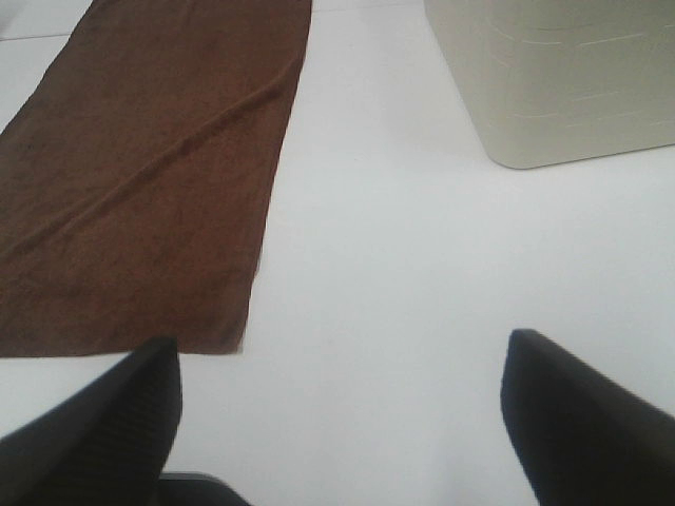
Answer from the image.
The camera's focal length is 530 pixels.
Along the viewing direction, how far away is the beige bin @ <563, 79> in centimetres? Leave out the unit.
39.3
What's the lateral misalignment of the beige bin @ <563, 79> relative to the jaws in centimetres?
17.3 right
